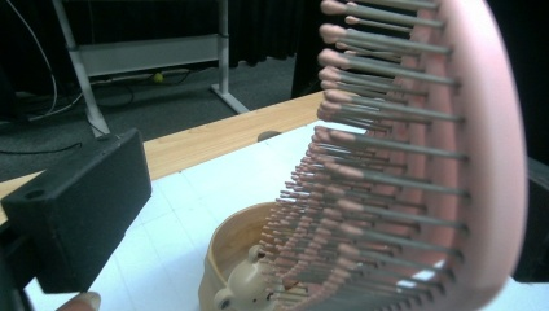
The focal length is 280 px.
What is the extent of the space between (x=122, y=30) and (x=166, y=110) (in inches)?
18.01

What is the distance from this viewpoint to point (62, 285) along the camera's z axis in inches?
2.48

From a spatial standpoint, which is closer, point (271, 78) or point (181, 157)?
point (181, 157)

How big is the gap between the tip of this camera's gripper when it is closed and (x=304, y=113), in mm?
390

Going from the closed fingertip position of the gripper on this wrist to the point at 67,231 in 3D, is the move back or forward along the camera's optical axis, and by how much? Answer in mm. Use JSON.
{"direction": "back", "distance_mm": 48}

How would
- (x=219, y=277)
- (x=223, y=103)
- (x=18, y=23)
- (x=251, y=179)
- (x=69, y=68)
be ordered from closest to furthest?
(x=219, y=277)
(x=251, y=179)
(x=18, y=23)
(x=69, y=68)
(x=223, y=103)

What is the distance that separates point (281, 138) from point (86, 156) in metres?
0.334

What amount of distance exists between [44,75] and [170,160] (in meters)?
1.420

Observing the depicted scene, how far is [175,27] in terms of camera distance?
60.00 inches

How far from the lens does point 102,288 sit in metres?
0.219

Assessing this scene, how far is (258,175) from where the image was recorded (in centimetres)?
33.6

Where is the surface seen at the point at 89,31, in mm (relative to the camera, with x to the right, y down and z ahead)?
(-861, -578, 1296)

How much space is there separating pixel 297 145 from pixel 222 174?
0.378 ft

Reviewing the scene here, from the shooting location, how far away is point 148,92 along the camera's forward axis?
5.800 feet

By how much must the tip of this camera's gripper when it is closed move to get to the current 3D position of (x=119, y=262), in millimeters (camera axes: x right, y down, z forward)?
(-136, 95, 129)

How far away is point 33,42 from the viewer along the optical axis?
4.037 ft

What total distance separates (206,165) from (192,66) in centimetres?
185.3

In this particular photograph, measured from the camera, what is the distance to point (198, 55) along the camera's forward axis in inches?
63.00

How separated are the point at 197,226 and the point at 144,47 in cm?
143.0

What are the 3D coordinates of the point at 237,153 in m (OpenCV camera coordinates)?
(-0.048, -0.003, 0.362)

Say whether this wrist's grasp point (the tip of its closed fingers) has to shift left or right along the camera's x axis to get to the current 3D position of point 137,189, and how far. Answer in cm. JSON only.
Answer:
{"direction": "left", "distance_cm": 4.8}

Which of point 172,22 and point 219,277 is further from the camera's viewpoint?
point 172,22

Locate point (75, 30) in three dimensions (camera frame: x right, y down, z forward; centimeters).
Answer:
(-90.2, -56.8, 126.0)

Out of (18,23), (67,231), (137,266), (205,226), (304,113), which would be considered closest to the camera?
(67,231)

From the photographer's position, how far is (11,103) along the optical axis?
49.92 inches

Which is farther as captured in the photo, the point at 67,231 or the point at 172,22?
the point at 172,22

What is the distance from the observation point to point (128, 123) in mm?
1500
